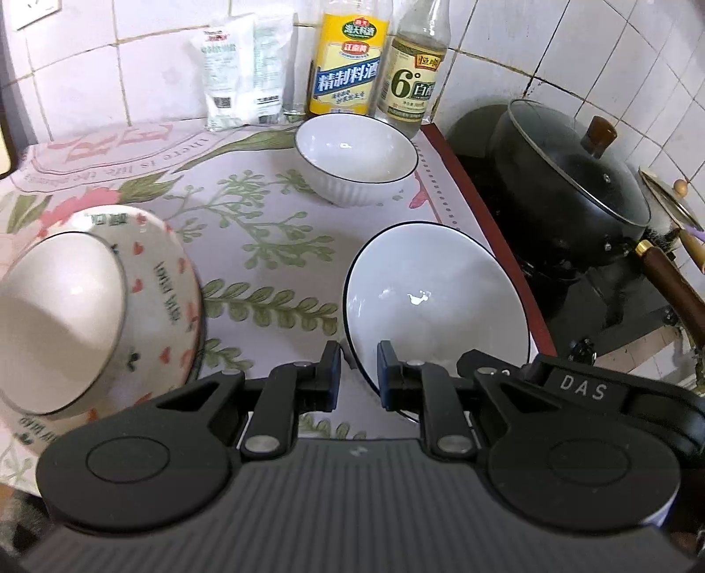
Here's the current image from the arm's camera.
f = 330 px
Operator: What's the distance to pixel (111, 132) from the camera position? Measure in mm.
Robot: 340 millimeters.
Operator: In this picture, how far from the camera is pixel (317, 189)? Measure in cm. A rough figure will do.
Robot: 29 centimeters.
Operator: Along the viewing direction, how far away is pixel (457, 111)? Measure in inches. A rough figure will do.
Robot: 19 inches.
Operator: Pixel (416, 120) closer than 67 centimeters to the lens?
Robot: Yep.
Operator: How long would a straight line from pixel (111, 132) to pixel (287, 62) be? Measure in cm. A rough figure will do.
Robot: 27 centimeters.
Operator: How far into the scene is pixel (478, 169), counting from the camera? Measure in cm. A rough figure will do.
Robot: 43 centimeters.
